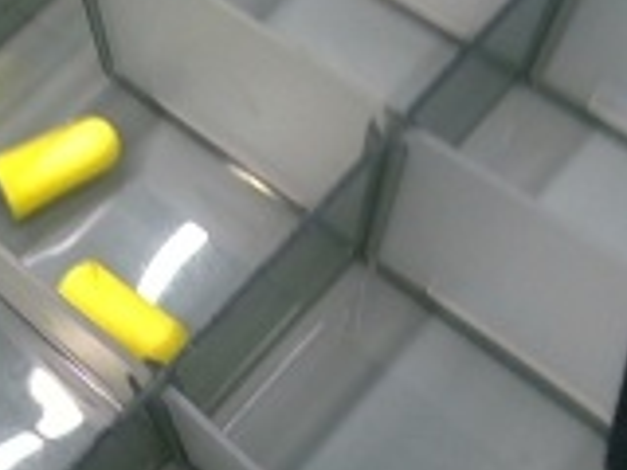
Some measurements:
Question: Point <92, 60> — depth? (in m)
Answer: 0.174 meters

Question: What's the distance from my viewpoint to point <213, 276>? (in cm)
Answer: 15.5 centimeters

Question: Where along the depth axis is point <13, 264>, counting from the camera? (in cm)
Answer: 10.9 centimeters

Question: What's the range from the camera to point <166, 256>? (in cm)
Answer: 15.6 centimeters

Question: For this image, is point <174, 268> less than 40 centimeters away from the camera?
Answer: Yes

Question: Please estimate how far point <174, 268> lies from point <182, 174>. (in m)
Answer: 0.020 meters

